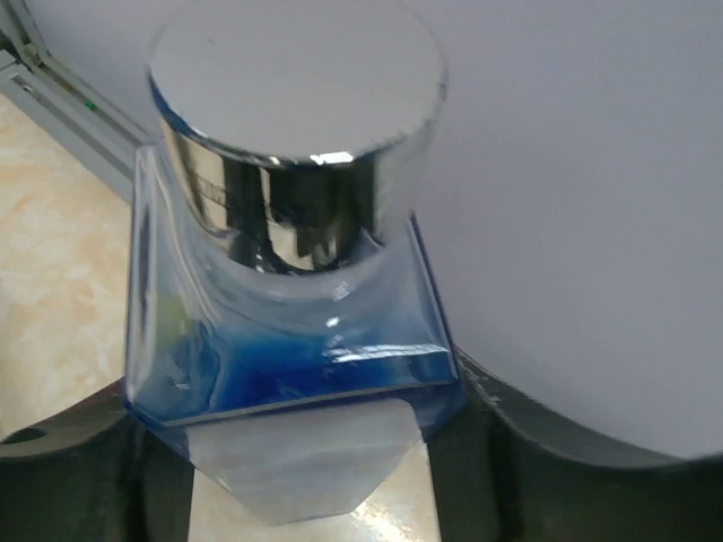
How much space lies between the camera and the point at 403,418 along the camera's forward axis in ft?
0.285

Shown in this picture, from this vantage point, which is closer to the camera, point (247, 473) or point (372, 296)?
point (372, 296)

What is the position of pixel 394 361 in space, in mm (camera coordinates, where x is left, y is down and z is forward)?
(-5, 14, 75)

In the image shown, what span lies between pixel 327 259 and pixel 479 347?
0.300 meters

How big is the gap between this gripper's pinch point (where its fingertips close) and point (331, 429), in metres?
0.064

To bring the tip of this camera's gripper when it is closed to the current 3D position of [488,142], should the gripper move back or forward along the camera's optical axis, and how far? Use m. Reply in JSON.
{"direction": "forward", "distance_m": 0.072}

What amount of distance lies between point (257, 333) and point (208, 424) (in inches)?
0.60

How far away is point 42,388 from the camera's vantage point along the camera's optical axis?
322mm

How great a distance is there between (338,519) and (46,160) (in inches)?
14.87

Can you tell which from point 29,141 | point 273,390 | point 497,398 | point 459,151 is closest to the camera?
point 273,390

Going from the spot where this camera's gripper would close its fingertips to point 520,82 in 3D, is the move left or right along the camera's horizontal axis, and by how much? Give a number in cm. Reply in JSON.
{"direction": "right", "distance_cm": 7.3}

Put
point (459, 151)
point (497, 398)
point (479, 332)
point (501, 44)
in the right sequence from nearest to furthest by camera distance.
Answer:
point (497, 398), point (501, 44), point (459, 151), point (479, 332)

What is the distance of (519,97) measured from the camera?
19.6cm

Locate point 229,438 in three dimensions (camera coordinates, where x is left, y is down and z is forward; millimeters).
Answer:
(22, 28, 80)

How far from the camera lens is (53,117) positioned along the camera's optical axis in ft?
1.455

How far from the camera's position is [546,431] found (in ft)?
0.240

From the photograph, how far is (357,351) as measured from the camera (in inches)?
2.97

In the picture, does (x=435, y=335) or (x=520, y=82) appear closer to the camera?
(x=435, y=335)

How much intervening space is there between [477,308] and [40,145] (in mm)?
396

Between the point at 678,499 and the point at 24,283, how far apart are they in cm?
42.4

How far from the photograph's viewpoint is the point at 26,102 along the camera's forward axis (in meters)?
0.447

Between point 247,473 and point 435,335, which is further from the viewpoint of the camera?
point 247,473

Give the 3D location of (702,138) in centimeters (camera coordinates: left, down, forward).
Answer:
(-11.1, -4.3, 16.5)

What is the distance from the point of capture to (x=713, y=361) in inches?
8.89

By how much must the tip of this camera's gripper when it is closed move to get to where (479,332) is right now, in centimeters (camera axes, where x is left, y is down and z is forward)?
(-9.2, 2.0, 18.7)

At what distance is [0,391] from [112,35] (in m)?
0.285

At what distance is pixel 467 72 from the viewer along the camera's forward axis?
20.3cm
